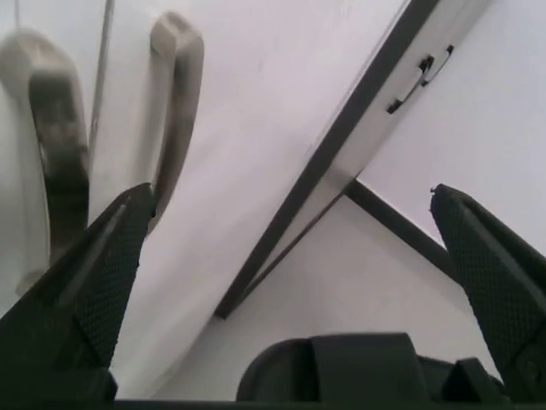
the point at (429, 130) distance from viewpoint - 111.1 cm
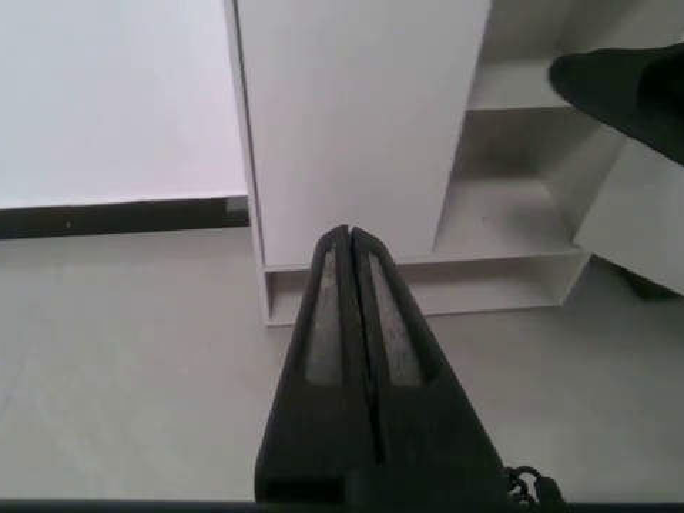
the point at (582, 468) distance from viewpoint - 45.1 cm
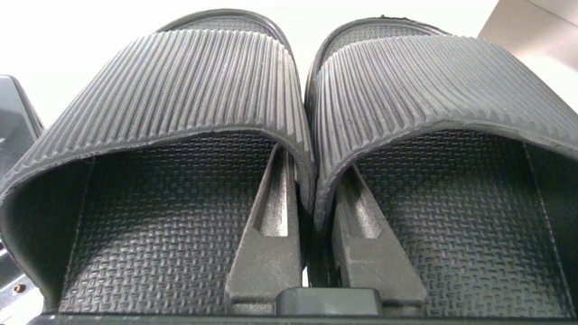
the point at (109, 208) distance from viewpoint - 11.5 cm
